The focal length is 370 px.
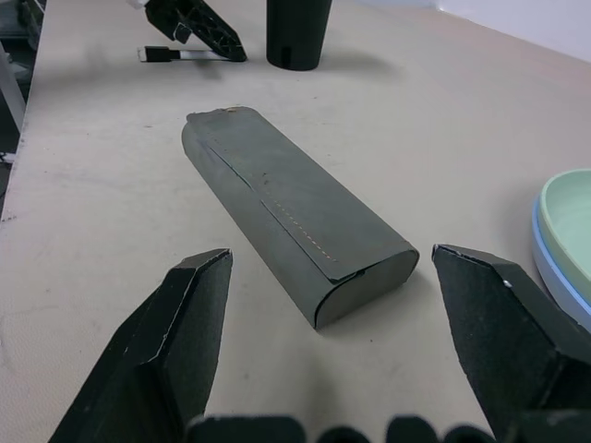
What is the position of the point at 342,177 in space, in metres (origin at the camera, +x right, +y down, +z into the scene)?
(0.033, -0.029, 0.236)

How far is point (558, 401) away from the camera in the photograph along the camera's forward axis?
0.198ft

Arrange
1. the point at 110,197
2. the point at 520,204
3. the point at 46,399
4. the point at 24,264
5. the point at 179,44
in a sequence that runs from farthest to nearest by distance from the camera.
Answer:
the point at 179,44 → the point at 520,204 → the point at 110,197 → the point at 24,264 → the point at 46,399

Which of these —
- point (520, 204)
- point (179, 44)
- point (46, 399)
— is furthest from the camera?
point (179, 44)

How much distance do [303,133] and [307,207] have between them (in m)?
0.121

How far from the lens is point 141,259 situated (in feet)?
0.544

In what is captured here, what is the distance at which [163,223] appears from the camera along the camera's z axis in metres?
0.185

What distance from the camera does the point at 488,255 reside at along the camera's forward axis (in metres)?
0.085

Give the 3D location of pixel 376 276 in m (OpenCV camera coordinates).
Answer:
(0.035, 0.022, 0.150)

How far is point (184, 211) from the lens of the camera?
19.4 cm

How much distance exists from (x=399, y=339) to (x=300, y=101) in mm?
231

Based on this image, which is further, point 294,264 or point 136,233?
point 136,233

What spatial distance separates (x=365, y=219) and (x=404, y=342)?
0.056m

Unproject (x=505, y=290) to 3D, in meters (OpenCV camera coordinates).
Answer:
(0.042, 0.013, 0.071)

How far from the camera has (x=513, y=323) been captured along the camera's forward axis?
6.8 centimetres

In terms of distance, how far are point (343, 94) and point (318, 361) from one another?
10.66 inches

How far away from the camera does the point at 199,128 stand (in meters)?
0.216

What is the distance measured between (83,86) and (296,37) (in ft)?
0.637

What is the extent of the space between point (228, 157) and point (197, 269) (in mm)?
125

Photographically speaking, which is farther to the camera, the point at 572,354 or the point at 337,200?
the point at 337,200

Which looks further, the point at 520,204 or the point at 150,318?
the point at 520,204

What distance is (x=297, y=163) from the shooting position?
19.6 centimetres

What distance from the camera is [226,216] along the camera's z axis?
0.639 feet
